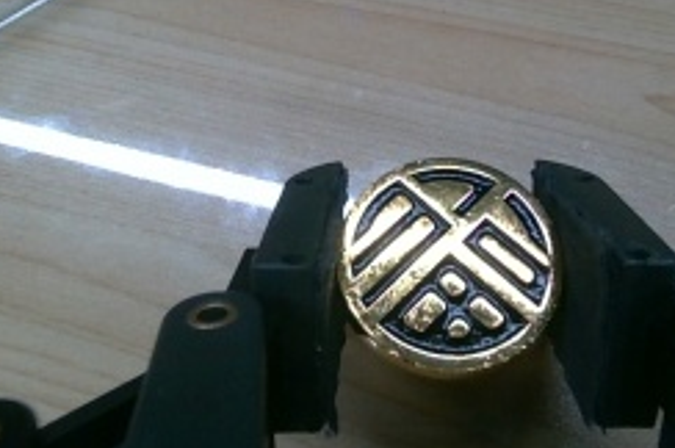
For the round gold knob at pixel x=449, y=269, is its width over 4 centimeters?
nope
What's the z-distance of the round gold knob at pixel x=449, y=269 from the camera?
Close to 3.2 inches.
